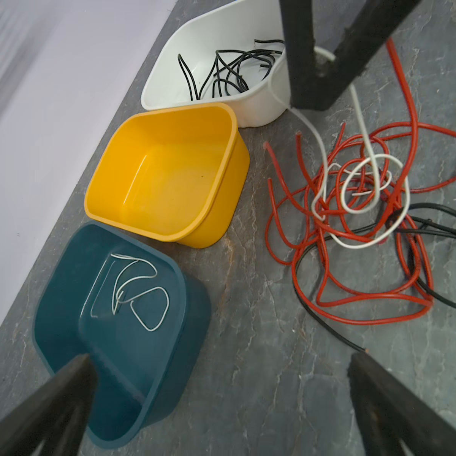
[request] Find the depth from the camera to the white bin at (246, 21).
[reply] Maybe 14.7 in.
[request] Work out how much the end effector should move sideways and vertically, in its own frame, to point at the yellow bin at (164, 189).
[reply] Shift 3.0 in left and 1.7 in down.
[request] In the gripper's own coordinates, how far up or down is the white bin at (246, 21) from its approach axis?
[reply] 6.6 in up in the wrist view.
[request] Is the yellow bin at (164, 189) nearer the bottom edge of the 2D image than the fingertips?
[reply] No.
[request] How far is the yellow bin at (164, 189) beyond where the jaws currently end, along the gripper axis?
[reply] 12.4 in more.
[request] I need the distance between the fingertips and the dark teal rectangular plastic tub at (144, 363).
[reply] 9.6 in in a straight line.
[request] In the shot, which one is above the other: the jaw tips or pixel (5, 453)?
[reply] In the shot, the jaw tips are above pixel (5, 453).
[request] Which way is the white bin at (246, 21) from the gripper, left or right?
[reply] right
